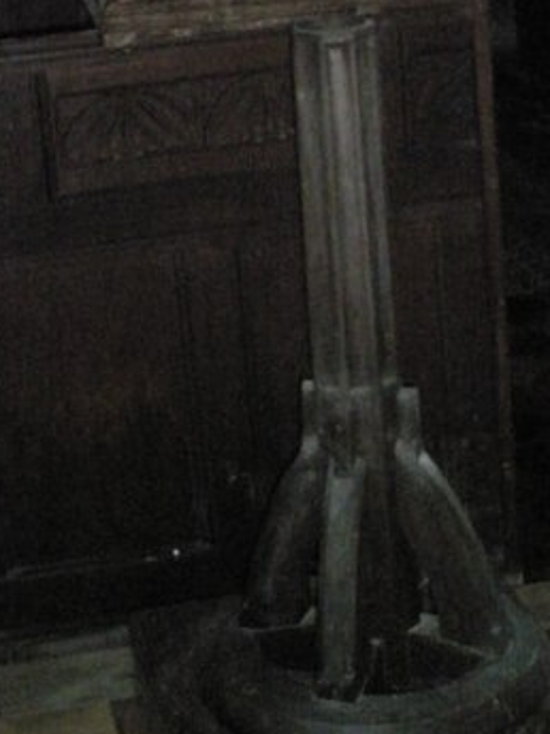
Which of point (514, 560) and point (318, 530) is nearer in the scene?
point (318, 530)

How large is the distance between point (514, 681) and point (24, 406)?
0.95 m

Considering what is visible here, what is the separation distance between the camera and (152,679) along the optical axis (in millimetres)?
3089

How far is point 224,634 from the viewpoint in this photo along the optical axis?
122 inches

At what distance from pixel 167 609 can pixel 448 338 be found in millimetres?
681

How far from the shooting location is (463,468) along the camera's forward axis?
345cm

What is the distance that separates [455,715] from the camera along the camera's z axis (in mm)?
2872

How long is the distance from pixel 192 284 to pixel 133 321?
0.39 feet

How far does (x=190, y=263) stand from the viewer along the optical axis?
3266 millimetres

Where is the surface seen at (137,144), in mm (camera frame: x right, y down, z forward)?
(-228, -369, 3177)

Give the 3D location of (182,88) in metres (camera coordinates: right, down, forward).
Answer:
(-0.15, -0.46, 3.18)

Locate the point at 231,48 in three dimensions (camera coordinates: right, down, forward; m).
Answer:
(-0.07, -0.53, 3.19)

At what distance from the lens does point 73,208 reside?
10.5 feet

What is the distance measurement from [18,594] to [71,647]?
13 cm

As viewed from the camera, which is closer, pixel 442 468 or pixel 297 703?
pixel 297 703

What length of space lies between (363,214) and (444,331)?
694 mm

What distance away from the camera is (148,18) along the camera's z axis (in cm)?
240

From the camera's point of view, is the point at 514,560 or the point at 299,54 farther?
the point at 514,560

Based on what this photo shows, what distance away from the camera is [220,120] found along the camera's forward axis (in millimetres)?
3209

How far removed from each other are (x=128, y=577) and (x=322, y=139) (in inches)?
40.3

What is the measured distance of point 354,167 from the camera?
271 centimetres
